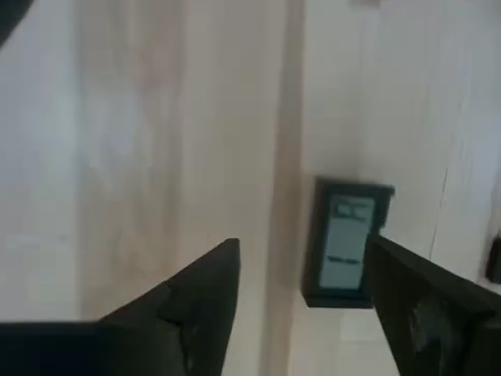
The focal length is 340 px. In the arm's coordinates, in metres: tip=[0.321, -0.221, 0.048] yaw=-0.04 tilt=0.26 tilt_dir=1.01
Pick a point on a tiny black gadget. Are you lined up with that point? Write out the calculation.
Tiny black gadget: pixel (347, 256)
Where the gripper would land: (281, 215)
Gap right in the image ~ 0.031 m
Gap up in the image ~ -0.019 m
Image right, in the arm's axes = (cos(yaw), sin(yaw)) = (cos(-0.04), sin(-0.04)) = (0.999, -0.040)
Image up, in the arm's axes = (-sin(yaw), cos(yaw)) = (0.040, 0.999)
Move = gap right * image right + gap up * image up = 0.031 * (0.999, -0.040) + (-0.019) * (0.040, 0.999) = (0.030, -0.020) m
New position = tip + move = (0.321, -0.221) + (0.030, -0.020) = (0.351, -0.241) m
Distance to move = sqrt(0.030**2 + (-0.020)**2) = 0.036 m
Lined up (within 0.02 m)? 0.036 >= 0.02, so no
